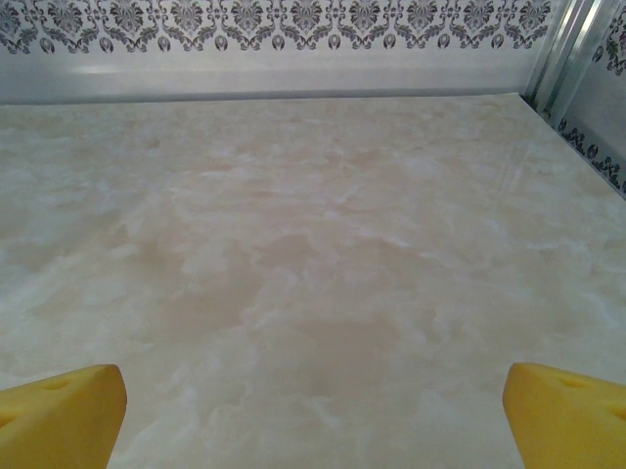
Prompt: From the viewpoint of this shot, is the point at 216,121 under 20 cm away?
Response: no

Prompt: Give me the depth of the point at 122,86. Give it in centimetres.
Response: around 42.2 cm

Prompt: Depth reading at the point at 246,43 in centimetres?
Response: around 40.4 cm

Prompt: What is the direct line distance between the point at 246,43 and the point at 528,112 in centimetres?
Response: around 30.0 cm

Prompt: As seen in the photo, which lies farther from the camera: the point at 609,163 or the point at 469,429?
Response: the point at 609,163

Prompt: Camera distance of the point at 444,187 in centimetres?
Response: around 29.6 cm

